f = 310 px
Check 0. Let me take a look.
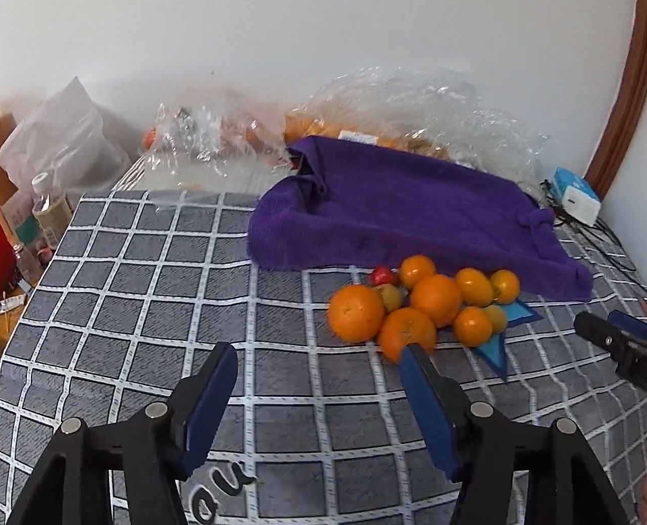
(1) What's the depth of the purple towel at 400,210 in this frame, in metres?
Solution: 0.351 m
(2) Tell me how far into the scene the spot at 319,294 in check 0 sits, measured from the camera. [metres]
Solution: 0.247 m
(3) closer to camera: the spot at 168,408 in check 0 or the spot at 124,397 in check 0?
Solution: the spot at 168,408 in check 0
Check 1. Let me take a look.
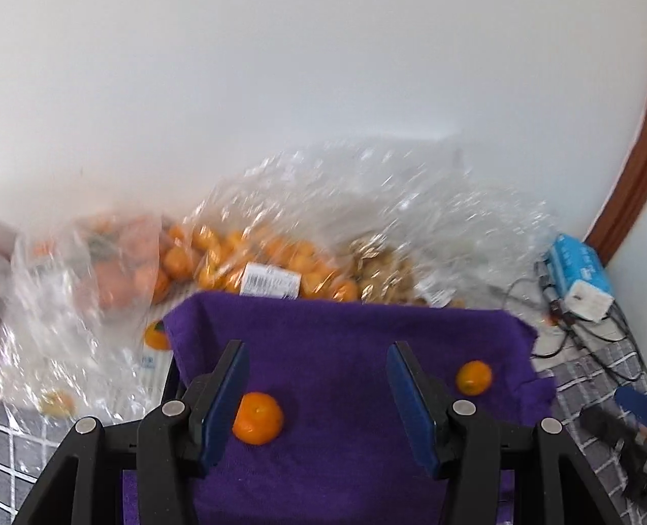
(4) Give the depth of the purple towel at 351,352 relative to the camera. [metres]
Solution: 0.278 m
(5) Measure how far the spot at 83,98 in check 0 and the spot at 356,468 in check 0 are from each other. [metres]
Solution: 0.566 m
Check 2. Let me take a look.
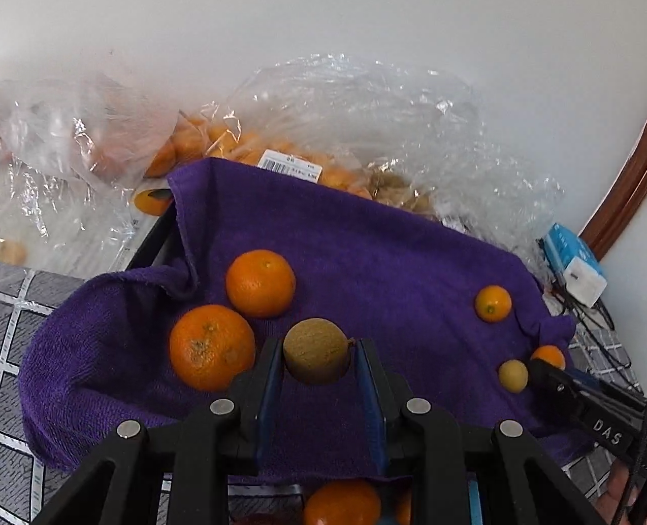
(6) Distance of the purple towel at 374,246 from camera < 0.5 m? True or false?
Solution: true
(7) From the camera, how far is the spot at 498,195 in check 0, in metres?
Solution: 0.415 m
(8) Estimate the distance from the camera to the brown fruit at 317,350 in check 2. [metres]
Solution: 0.109 m
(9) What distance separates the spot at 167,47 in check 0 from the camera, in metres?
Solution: 0.389 m
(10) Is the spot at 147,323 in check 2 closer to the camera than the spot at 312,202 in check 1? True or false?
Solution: true
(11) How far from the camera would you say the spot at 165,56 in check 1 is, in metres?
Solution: 0.225 m
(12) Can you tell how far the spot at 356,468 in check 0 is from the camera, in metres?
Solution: 0.147 m
